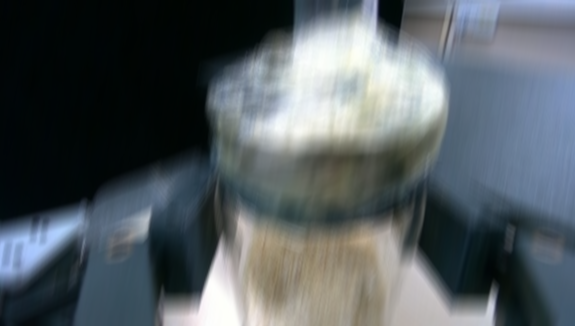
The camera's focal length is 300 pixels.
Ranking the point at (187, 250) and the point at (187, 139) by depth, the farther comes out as the point at (187, 139).
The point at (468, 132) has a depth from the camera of 17.4 cm.
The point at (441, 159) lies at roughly 15.4 cm from the camera.
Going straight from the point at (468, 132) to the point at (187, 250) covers 17.2 cm.
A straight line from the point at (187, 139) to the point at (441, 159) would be 132.4 cm long.
